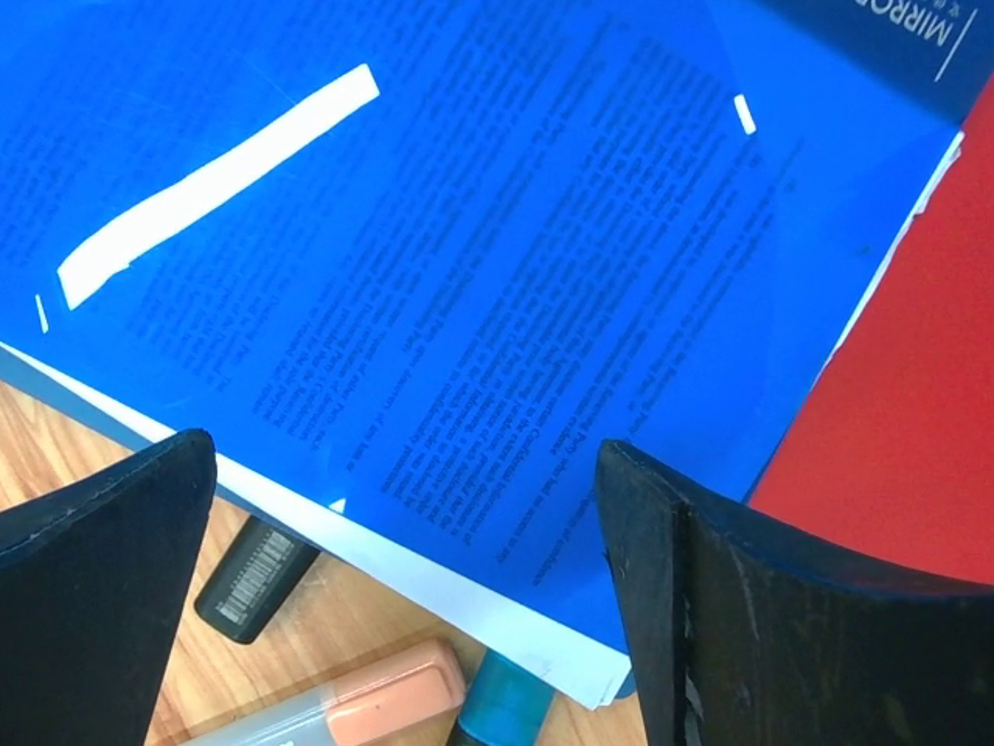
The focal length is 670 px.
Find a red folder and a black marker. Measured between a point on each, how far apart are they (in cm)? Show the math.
Red folder: pixel (973, 358), depth: about 21.0 cm
Black marker: pixel (258, 575), depth: about 21.6 cm
Difference in the image plane: about 24.0 cm
Depth difference = 21.6 - 21.0 = 0.6 cm
Distance = sqrt(difference in the image plane^2 + depth difference^2) = sqrt(24.0^2 + 0.6^2) = 24.0 cm
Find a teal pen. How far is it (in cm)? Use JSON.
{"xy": [499, 700], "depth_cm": 21.7}
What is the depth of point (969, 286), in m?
0.21
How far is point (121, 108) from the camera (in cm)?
20.5
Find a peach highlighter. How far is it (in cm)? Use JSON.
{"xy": [353, 707], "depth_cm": 21.8}
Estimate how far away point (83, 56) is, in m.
0.20
